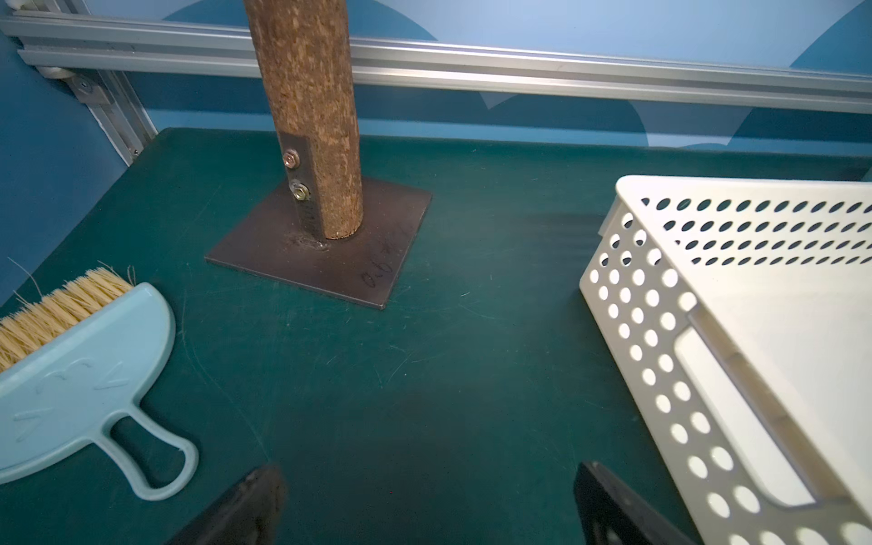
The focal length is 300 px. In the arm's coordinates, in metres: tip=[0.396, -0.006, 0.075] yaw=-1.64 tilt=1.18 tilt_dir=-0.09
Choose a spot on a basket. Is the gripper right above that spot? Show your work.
Basket: at (725, 284)
Going straight down, the gripper lands at: (421, 504)
Gap right in the picture ≈ 0.243 m
Gap up in the picture ≈ 0.142 m
Picture right, in the arm's axes = (cos(yaw), sin(yaw)) = (cos(-1.64), sin(-1.64)) = (-0.069, -0.998)
Picture up, in the arm's axes = (-sin(yaw), cos(yaw)) = (0.998, -0.069)
Move = gap right · picture right + gap up · picture up = 0.243 · (-0.069, -0.998) + 0.142 · (0.998, -0.069) = (0.125, -0.252) m
Target = tip + move = (0.396, -0.006) + (0.125, -0.252) = (0.521, -0.258) m
Distance to move = √(0.125² + (-0.252)²) = 0.281 m
Lined up (within 0.02 m)? 0.281 ≥ 0.02, so no
